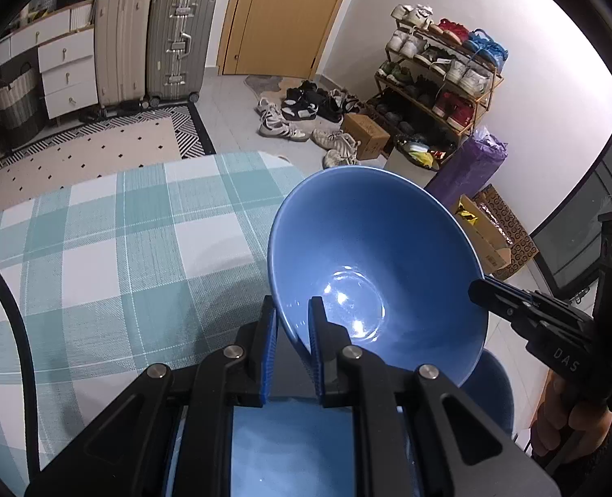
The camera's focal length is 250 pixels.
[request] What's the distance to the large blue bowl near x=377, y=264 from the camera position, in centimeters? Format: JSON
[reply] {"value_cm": 20.6}
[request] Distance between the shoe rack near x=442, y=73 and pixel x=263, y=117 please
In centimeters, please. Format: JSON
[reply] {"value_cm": 124.3}
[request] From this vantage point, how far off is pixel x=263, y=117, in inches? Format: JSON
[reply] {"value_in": 60.2}
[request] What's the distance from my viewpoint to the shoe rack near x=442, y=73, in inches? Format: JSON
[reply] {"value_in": 42.3}
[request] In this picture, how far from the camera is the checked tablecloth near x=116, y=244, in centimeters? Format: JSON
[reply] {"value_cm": 24.8}
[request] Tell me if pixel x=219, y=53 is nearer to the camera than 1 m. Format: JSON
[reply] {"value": false}
